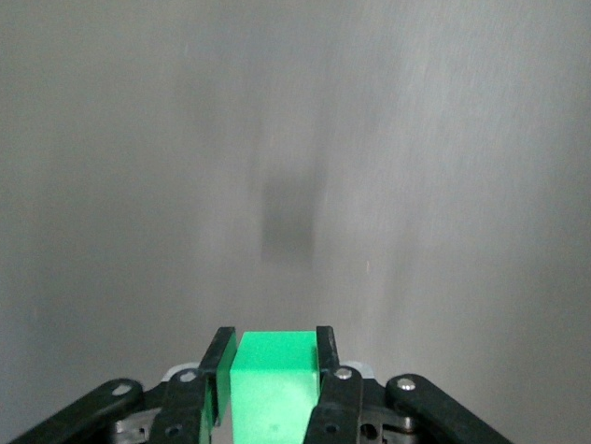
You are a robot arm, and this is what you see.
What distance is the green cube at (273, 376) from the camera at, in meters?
0.135 meters
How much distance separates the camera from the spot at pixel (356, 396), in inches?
4.0 inches
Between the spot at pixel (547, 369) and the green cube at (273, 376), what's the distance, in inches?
8.3 inches
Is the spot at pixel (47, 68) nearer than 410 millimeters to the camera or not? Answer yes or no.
yes
